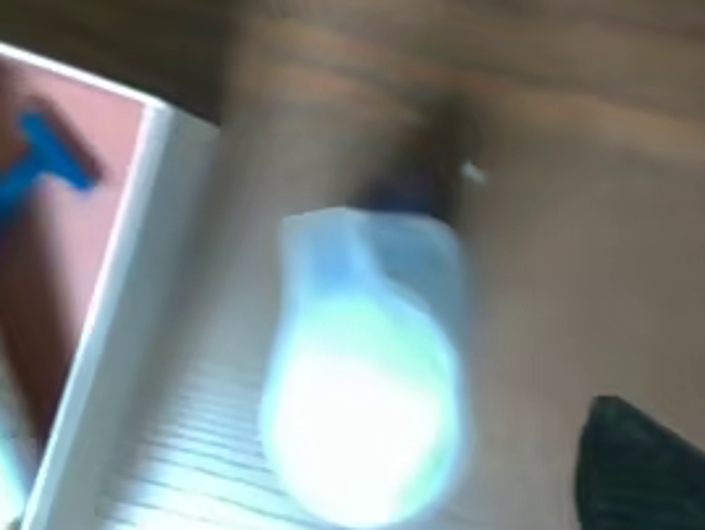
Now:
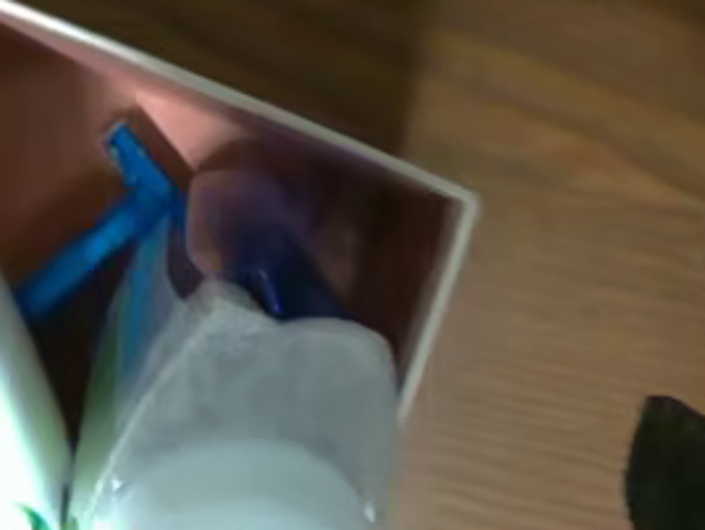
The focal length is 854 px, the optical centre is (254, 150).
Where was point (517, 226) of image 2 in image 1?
[312, 153]
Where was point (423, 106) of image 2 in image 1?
[236, 68]
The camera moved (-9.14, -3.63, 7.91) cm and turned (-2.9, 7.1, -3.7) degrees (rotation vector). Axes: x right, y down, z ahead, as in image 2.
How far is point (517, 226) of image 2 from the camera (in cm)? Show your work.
Same point in image 1: (312, 153)
Lens distortion: small
With the camera's turn undone = (312, 153) rotated by (2.9, -7.1, 3.7) degrees = (207, 110)
Parallax in x = 207 - 517 = -310 px
Pixels from centre = 207 - 254 = -47 px
Depth = (focal length × move right - pixels from centre × move ahead) / parallax = (854 × (-9.14) - (-47) × 7.91) / (-310) = (-7805.56 - (-371.77)) / (-310) = -7433.79 / (-310) = 24.0 cm
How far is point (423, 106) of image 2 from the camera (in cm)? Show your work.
Same point in image 1: (236, 68)
Lens distortion: small
With the camera's turn undone = (236, 68) rotated by (2.9, -7.1, 3.7) degrees = (136, 19)
Parallax in x = 136 - 423 = -287 px
Pixels from centre = 136 - 254 = -118 px
Depth = (focal length × move right - pixels from centre × move ahead) / parallax = (854 × (-9.14) - (-118) × 7.91) / (-287) = (-7805.56 - (-933.38)) / (-287) = -6872.18 / (-287) = 23.9 cm
